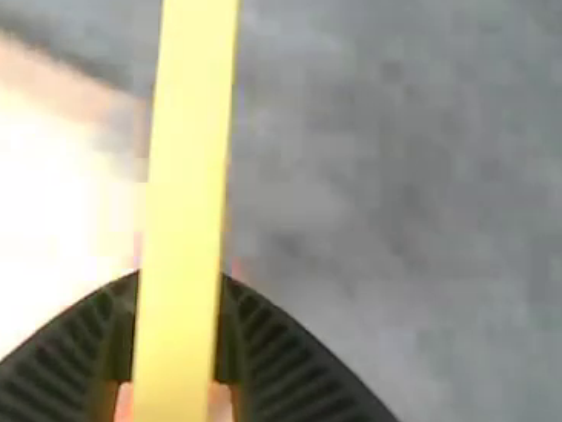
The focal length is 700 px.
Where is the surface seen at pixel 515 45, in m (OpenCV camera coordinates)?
(0.057, -0.041, 0.177)

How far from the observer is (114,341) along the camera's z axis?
107 millimetres

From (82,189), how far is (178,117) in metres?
0.066

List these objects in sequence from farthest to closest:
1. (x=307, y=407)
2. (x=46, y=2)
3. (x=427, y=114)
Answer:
(x=427, y=114) → (x=46, y=2) → (x=307, y=407)

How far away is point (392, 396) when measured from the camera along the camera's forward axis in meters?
0.196

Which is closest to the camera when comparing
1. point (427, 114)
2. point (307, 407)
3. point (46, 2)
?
point (307, 407)

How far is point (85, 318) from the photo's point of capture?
4.25 inches

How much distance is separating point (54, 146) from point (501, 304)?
12.3 cm

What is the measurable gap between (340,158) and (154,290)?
0.084m

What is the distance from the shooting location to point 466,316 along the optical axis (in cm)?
19.4

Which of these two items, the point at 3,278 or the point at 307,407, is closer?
the point at 307,407

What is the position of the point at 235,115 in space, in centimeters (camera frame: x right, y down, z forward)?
(-1.1, -2.4, 17.1)

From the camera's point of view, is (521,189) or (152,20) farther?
(521,189)

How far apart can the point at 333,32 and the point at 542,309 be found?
0.092 m

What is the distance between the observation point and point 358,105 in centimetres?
17.5

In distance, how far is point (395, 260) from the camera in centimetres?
18.7

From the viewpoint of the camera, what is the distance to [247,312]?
11.7cm

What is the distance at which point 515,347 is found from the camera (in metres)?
0.198

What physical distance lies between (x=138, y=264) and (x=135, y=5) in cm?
6.3

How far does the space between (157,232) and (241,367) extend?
24 millimetres

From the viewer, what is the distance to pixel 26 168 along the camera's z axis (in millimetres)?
159

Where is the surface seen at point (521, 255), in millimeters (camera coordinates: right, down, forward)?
(62, 11, 192)

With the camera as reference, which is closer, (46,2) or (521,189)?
(46,2)
